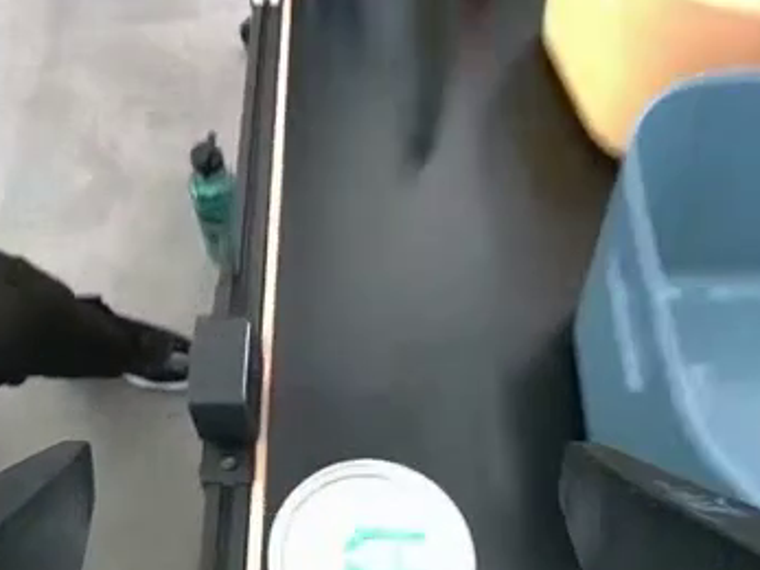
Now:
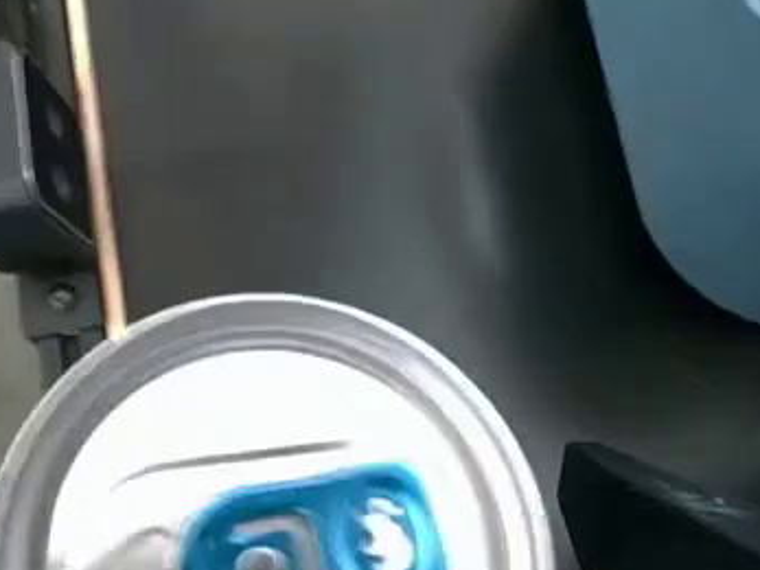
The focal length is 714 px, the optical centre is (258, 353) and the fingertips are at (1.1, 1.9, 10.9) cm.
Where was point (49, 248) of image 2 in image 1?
[236, 431]
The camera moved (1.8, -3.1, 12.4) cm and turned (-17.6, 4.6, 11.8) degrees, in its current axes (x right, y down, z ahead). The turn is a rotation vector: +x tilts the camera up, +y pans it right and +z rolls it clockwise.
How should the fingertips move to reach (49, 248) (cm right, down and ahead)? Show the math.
Same point in image 1: (236, 431)
Lens distortion: small
Corrected for the turn = (236, 431) rotated by (17.6, -4.6, -11.8) degrees = (171, 220)
Shift in x = 171 - 49 = 122 px
Pixels from centre = 171 - 258 = -87 px
Depth = (focal length * move right - pixels from centre * move ahead) / shift = (714 * 1.8 - (-87) * 12.4) / 122 = (1285.2 - (-1078.8)) / 122 = 2364 / 122 = 19.4 cm
Right of the camera = (x - centre x) * depth / focal length = (49 - 258) * 19.4 / 714 = -5.7 cm
Down from the camera = (y - centre y) * depth / focal length = (248 - 353) * 19.4 / 714 = -2.9 cm
Offset = (right, down, depth) - fingertips = (-5.7, -2.9, 19.4) - (1.1, 1.9, 10.9) = (-6.8, -4.8, 8.5) cm
Is that point where the fingertips would close? no
